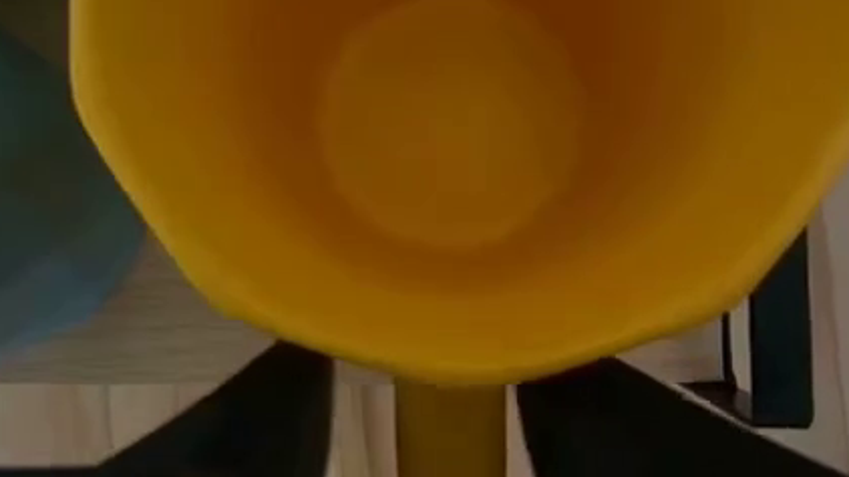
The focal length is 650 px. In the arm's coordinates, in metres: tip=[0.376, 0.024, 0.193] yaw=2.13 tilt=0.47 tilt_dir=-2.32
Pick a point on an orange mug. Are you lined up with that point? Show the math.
Orange mug: at (473, 131)
Where the gripper would land: (437, 351)
Error right in the image ≈ 0.007 m
Error up in the image ≈ 0.040 m
Image right, in the arm's axes = (cos(yaw), sin(yaw)) = (cos(2.13), sin(2.13)) = (-0.531, 0.848)
Image up, in the arm's axes = (-sin(yaw), cos(yaw)) = (-0.848, -0.531)
Move = error right × image right + error up × image up = 0.007 × (-0.531, 0.848) + 0.040 × (-0.848, -0.531) = (-0.038, -0.015) m
New position = tip + move = (0.376, 0.024) + (-0.038, -0.015) = (0.338, 0.009) m
Distance to move = √((-0.038)² + (-0.015)²) = 0.041 m
Lined up (within 0.02 m)? 0.041 ≥ 0.02, so no
